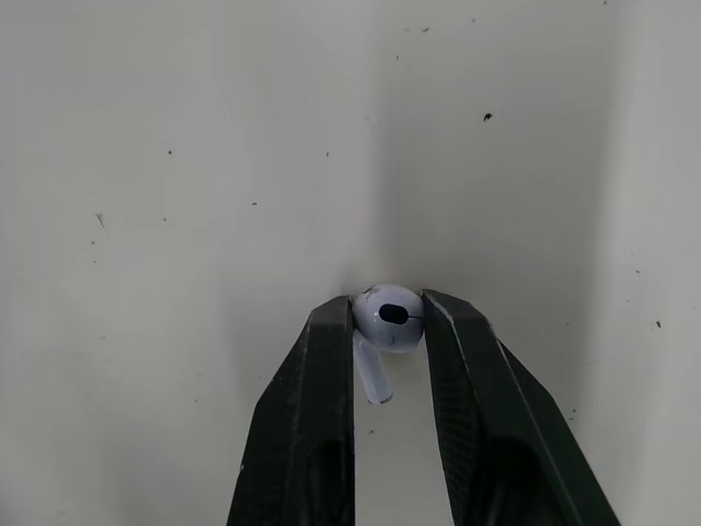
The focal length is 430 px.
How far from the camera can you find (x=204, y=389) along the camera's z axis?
11.5 cm

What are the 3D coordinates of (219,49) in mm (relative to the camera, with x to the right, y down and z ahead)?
(-27, -45, 88)

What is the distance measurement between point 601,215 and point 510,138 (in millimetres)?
28

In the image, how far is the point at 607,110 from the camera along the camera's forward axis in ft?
0.290

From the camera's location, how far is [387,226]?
0.323ft

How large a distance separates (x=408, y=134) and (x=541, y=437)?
6.3 centimetres

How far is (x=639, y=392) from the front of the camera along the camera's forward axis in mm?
110

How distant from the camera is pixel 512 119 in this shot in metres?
0.090

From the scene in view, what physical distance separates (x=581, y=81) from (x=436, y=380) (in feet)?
0.222

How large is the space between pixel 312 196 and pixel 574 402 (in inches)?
3.36

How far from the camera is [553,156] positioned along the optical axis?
9.2 cm

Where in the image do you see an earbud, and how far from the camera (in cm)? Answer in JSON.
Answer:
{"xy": [390, 320], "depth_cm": 9.1}

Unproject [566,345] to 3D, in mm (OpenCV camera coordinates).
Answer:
(54, 20, 106)

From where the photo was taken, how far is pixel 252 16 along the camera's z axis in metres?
0.085

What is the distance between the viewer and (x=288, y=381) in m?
0.070
